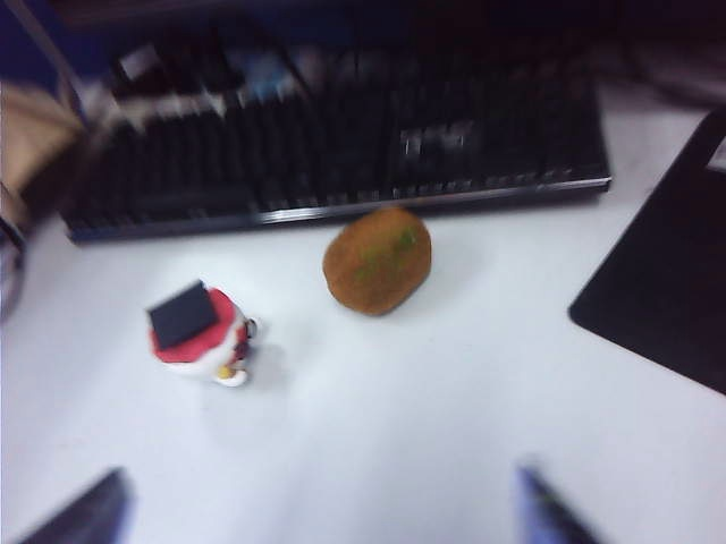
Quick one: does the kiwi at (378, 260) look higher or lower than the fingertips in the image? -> higher
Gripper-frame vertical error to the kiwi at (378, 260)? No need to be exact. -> 7 cm down
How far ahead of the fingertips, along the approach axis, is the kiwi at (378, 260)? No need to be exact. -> 19 cm
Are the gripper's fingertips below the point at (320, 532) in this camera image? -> no
